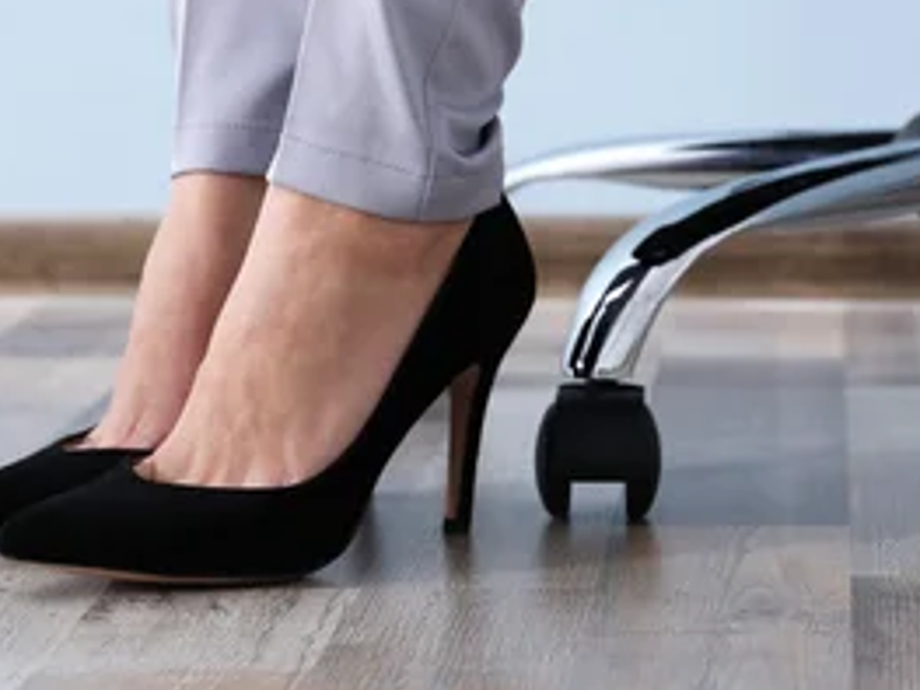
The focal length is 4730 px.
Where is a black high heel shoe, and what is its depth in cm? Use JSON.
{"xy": [337, 492], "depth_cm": 217.7}
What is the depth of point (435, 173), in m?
2.165
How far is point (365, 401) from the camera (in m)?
2.188
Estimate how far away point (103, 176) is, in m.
3.363
